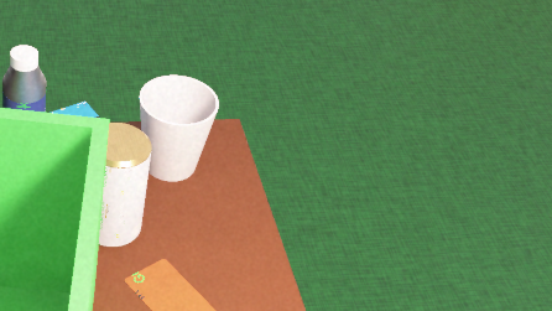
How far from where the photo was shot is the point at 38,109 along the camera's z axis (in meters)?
0.991

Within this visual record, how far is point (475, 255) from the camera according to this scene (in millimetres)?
2146

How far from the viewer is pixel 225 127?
3.689ft

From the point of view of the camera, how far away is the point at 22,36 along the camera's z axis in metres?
2.443

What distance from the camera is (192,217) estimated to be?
3.274ft
